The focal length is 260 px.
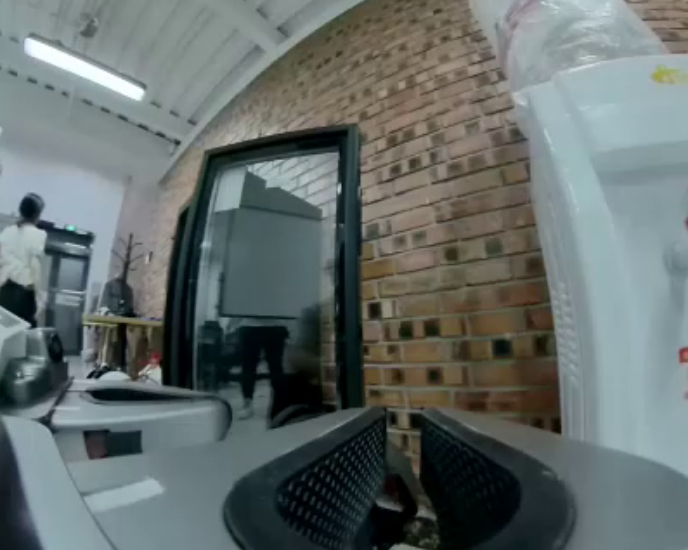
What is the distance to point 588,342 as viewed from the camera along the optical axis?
139 mm

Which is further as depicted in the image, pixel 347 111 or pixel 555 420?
pixel 347 111

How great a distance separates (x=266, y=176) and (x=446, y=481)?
63.2 centimetres

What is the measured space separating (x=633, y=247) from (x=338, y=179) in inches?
19.10

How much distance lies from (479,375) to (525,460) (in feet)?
1.93

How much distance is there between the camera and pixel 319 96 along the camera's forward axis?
1136 millimetres

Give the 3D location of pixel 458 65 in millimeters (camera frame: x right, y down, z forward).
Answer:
(347, -715, 688)

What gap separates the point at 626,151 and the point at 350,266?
1.327 feet

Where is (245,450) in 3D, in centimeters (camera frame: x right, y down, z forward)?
(-3.3, 5.4, 7.4)

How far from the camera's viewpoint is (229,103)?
1998 mm

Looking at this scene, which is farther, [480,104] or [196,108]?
[196,108]

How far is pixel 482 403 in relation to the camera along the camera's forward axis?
20.53 inches

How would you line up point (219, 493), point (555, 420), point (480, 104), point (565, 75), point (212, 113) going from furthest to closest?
1. point (212, 113)
2. point (480, 104)
3. point (555, 420)
4. point (565, 75)
5. point (219, 493)

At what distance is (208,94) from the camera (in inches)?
94.02

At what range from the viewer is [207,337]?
21.56 inches

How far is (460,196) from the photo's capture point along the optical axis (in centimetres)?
63.4

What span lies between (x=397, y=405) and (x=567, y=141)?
0.70 m

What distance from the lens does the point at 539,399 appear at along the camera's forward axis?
44.0 cm

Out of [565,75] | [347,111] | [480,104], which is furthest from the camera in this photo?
[347,111]

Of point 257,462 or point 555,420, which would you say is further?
point 555,420

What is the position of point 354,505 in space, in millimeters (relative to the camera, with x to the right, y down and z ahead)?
(0, 88, 82)

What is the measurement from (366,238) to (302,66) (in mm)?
1249

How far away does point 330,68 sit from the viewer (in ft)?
3.74
